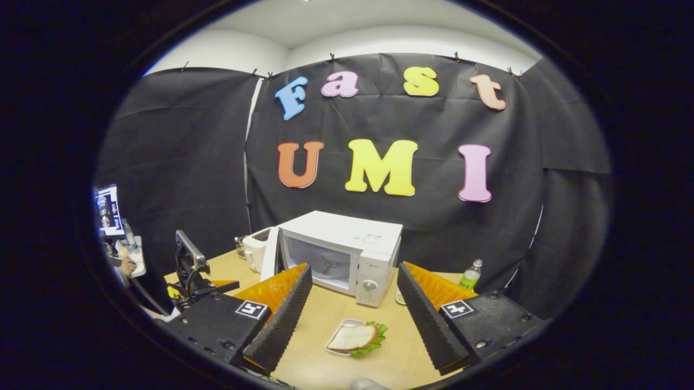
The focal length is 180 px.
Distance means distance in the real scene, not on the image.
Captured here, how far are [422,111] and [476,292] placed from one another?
120.0 cm

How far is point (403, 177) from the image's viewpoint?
80.8cm

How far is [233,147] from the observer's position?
93.1 cm

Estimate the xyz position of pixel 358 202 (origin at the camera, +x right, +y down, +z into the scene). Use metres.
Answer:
(0.039, 0.017, 0.909)

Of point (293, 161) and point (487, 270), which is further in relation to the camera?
point (293, 161)

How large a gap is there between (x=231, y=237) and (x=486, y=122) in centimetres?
173.3

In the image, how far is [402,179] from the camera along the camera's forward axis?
81.1 centimetres

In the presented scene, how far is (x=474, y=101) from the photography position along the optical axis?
0.572 metres

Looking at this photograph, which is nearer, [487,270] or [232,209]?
[487,270]

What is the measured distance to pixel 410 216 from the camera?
0.801 meters

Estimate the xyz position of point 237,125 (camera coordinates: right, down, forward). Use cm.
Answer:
(-78.5, -57.5, 90.5)

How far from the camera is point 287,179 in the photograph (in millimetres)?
1027

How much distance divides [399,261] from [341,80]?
4.054 ft

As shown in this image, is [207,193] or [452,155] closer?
[452,155]

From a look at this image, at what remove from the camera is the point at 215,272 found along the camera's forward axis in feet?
1.711

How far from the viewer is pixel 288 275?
0.118 m

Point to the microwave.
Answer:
(341, 252)

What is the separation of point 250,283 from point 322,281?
295 millimetres
